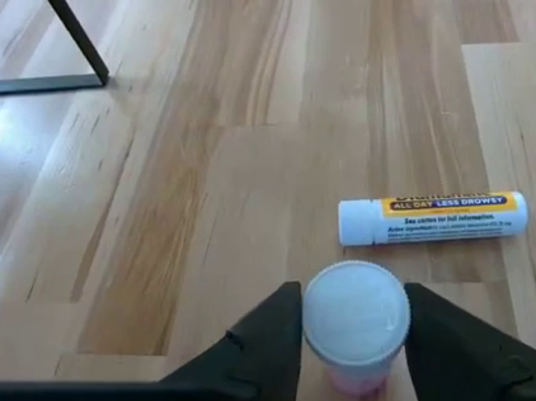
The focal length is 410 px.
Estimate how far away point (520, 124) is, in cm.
19.8
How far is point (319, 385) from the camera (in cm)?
14.8
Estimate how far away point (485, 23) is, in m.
0.24
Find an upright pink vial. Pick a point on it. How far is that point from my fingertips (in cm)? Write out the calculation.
Where the fingertips would meet: pixel (359, 303), depth ≈ 11.0 cm
Upright pink vial: pixel (353, 329), depth ≈ 9.4 cm
Forward = object depth - fingertip depth = 9.4 - 11.0 = -1.6 cm
Right of the fingertips ≈ -0.3 cm
Down from the fingertips ≈ 0.3 cm
Total distance = √(forward² + right² + down²) = √((-1.6)² + (-0.3)² + 0.3²) = 1.7 cm
